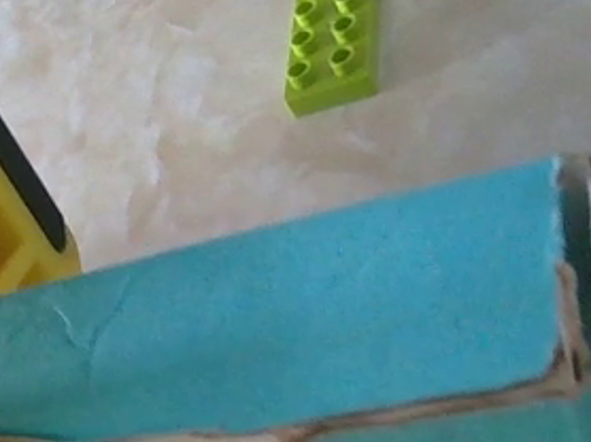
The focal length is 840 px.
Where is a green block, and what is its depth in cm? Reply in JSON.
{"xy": [332, 49], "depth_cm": 28.7}
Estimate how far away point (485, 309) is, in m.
0.069
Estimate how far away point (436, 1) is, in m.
0.294
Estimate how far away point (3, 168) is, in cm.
12.4
